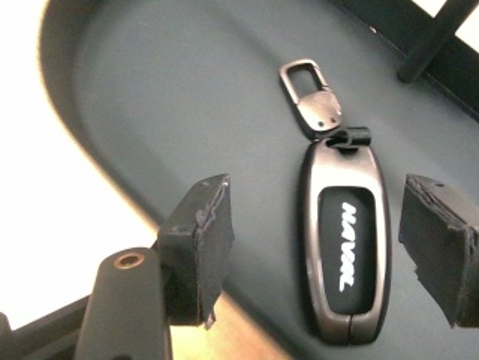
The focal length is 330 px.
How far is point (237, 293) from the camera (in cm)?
14.5
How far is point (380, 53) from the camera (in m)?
0.18
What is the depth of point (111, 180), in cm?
15.3
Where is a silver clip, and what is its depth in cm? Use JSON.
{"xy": [318, 108], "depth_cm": 16.5}
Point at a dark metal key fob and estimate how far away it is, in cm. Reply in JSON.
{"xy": [345, 201], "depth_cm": 14.4}
